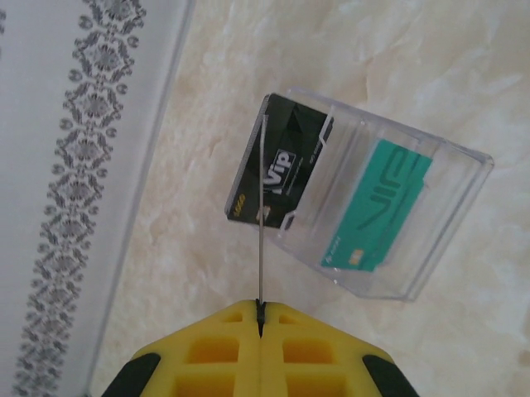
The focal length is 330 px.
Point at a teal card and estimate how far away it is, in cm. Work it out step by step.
Pixel: (391, 185)
Opposite edges: (351, 268), (407, 149)
Size in the image = sqrt((407 - 351)^2 + (268 - 149)^2) = 132 px
True size ≈ 8.4 cm
Distance from the camera = focal length * true size / size in the image = 330 * 8.4 / 132 = 21.0 cm
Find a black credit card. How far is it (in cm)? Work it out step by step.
Pixel: (293, 145)
Opposite edges: (254, 224), (301, 104)
Size in the image = sqrt((301 - 254)^2 + (224 - 104)^2) = 129 px
True size ≈ 8.9 cm
Distance from the camera = focal length * true size / size in the image = 330 * 8.9 / 129 = 22.8 cm
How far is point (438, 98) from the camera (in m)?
0.21
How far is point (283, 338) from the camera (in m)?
0.07
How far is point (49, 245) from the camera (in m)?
0.45
